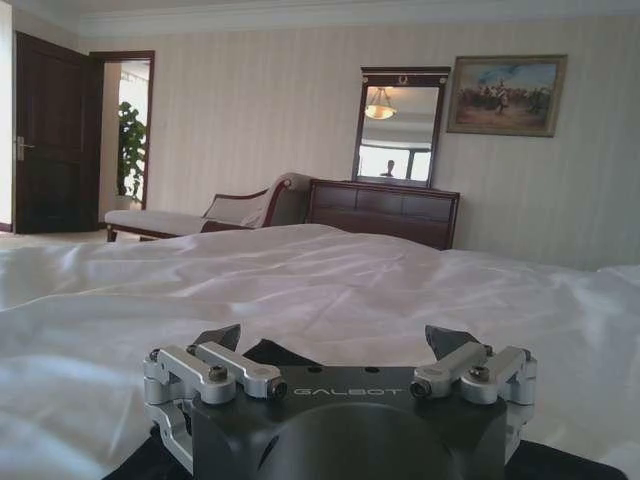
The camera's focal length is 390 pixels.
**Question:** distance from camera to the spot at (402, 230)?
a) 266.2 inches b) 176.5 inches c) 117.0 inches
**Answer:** c)

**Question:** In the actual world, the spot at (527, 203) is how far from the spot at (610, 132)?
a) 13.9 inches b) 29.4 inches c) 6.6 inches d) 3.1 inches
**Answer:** b)

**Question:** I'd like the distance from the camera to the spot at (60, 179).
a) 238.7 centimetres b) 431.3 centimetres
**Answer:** b)

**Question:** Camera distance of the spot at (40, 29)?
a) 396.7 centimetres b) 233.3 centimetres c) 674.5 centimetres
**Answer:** a)

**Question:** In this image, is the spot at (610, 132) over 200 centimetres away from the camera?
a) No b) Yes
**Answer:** b)

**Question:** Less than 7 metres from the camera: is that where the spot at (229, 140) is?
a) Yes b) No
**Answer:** a)

